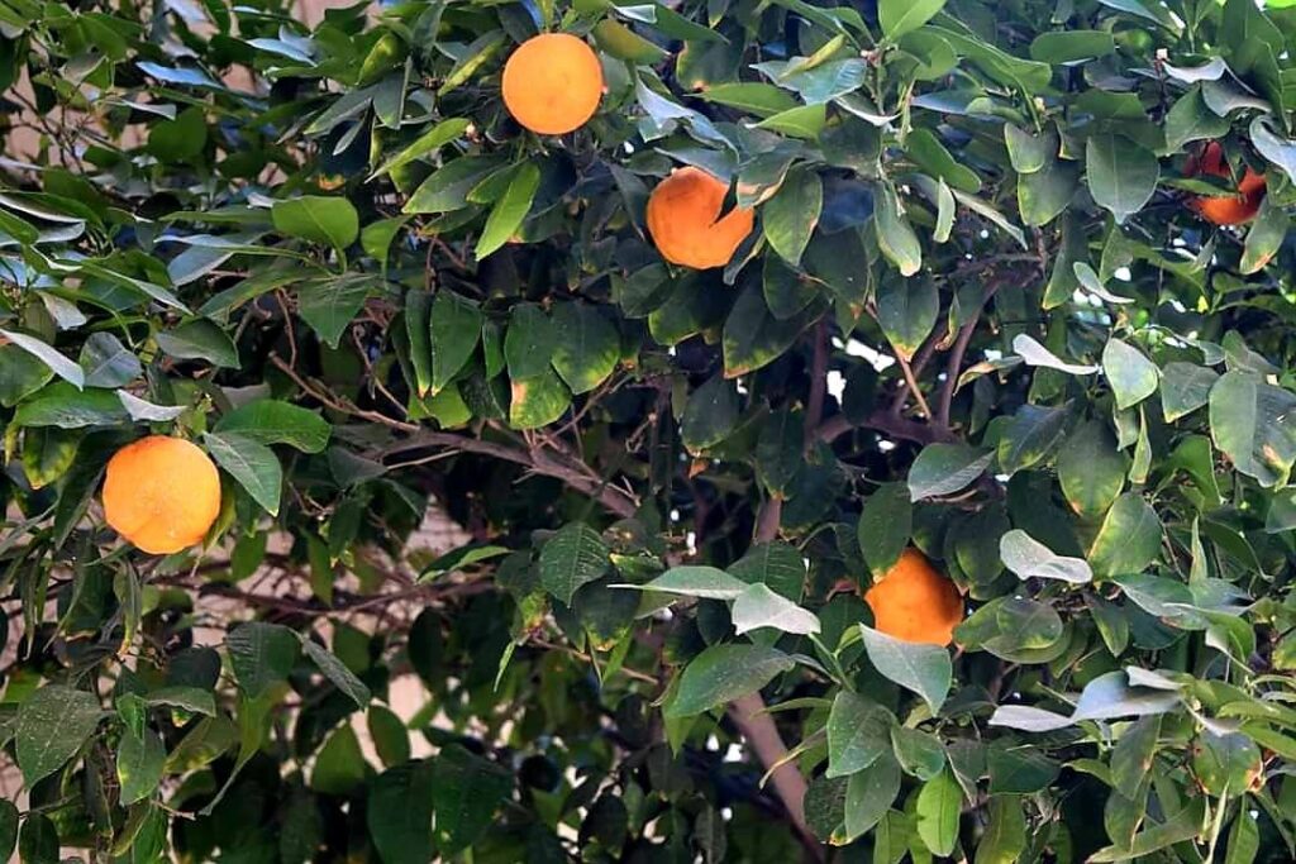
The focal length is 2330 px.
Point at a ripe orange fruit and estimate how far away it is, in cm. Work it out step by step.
Location: (161, 493)
Edge pixels: (109, 461), (210, 526)
Size in pixels = sqrt((210 - 109)**2 + (526 - 461)**2) = 120 px
True size ~ 7.7 cm
Distance = focal length * true size / size in pixels = 2330 * 7.7 / 120 = 149.5 cm
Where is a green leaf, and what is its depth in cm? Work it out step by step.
Location: (724, 677)
Edge pixels: (665, 707), (781, 652)
Size in pixels = sqrt((781 - 665)**2 + (707 - 652)**2) = 128 px
True size ~ 7.9 cm
Distance = focal length * true size / size in pixels = 2330 * 7.9 / 128 = 143.8 cm
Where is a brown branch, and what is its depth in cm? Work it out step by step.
Location: (525, 461)
Edge pixels: (385, 447), (637, 501)
Size in pixels = sqrt((637 - 385)**2 + (501 - 447)**2) = 258 px
True size ~ 20.0 cm
Distance = focal length * true size / size in pixels = 2330 * 20.0 / 258 = 180.6 cm
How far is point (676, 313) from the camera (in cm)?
161.8
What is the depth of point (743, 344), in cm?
160.2
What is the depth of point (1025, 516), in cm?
159.0
